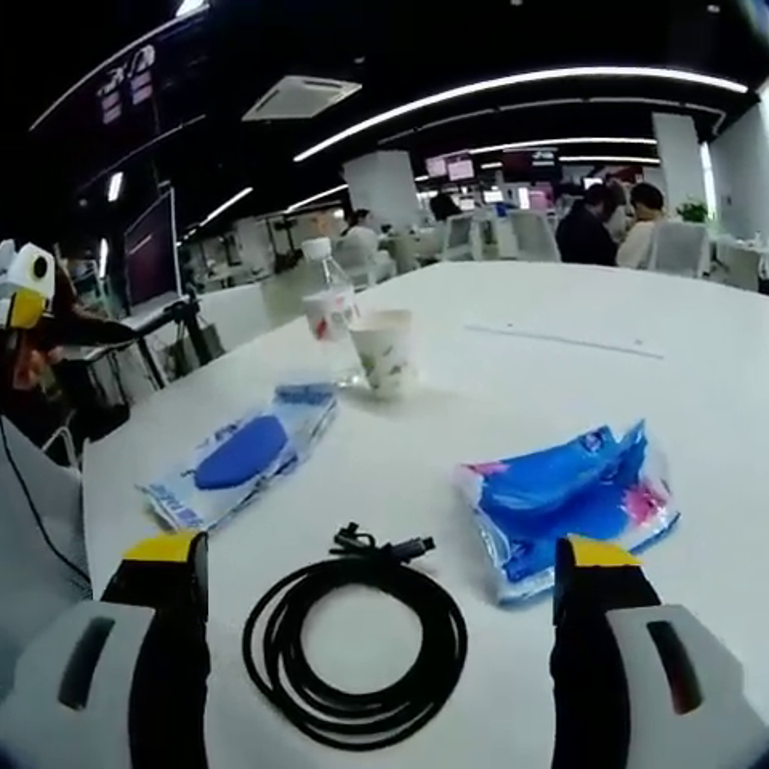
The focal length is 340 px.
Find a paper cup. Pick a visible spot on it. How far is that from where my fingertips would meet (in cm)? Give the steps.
Where the fingertips would meet: pixel (404, 528), depth ≈ 12.8 cm
Paper cup: pixel (382, 335), depth ≈ 31.6 cm
Ahead = object depth - fingertip depth = 31.6 - 12.8 = 18.8 cm
Right of the fingertips ≈ -0.6 cm
Down from the fingertips ≈ -10.7 cm
Total distance = √(ahead² + right² + down²) = √(18.8² + (-0.6)² + (-10.7)²) = 21.6 cm
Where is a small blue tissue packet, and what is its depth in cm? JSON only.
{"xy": [257, 449], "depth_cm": 30.3}
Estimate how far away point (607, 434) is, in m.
0.21
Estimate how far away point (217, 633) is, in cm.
14.8
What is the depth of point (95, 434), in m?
0.44
